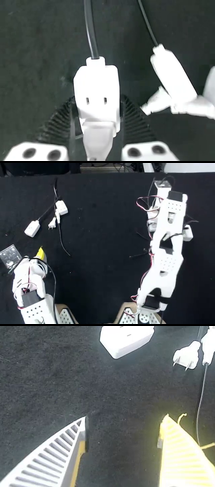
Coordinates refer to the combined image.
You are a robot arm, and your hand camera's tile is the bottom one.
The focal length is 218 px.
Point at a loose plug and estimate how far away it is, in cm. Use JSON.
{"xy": [187, 356], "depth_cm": 22.5}
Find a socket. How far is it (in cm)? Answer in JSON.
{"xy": [126, 334], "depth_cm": 20.9}
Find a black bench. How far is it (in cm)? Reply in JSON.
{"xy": [24, 366], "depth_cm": 19.7}
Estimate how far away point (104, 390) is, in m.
0.200
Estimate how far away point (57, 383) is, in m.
0.195
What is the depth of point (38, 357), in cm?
20.4
